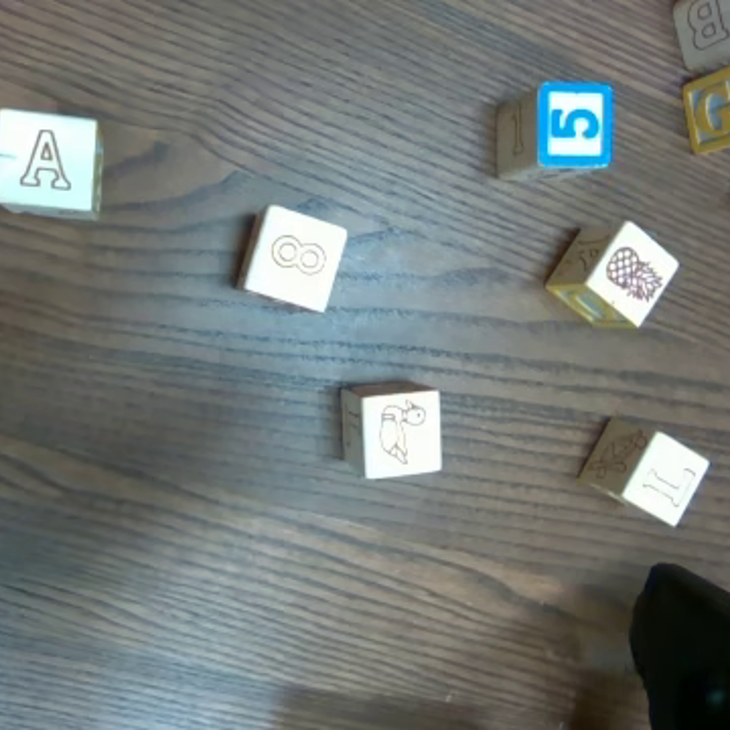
**Question:** Which way, right or left in the camera view, would the white-faced cube near (394, 408) need to slide to close the horizontal gap with the owl cube near (615, 272)?
**Answer:** right

**Question:** If someone meant to list the white-faced cube near (394, 408) and the owl cube near (615, 272) from left to right but mistakenly went right to left, which would they name first, the owl cube near (615, 272) or the white-faced cube near (394, 408)?
**Answer:** the owl cube

**Question:** If y counts upward from the bottom of the image, does min(y of the owl cube near (615, 272), y of the white-faced cube near (394, 408)) equal the y of the owl cube near (615, 272)?
**Answer:** no

